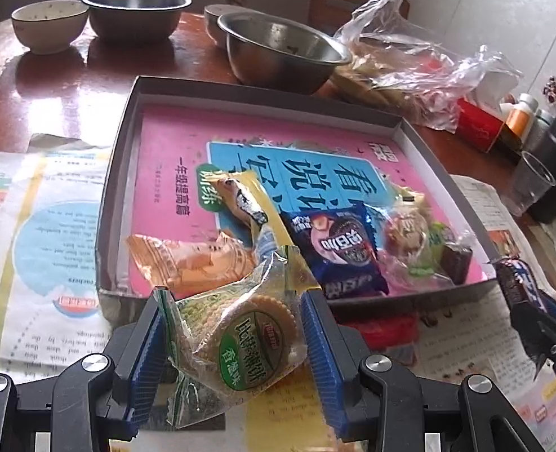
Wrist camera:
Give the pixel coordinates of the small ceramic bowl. (49, 24)
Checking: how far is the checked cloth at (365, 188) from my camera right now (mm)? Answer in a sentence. I can't see the checked cloth here.
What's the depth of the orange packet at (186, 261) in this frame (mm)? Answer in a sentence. I'd say 161 mm.
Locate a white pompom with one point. I can't find the white pompom in this picture.
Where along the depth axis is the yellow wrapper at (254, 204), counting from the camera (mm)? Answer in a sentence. That's 208 mm.
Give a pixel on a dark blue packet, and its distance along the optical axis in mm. (338, 249), 212 mm
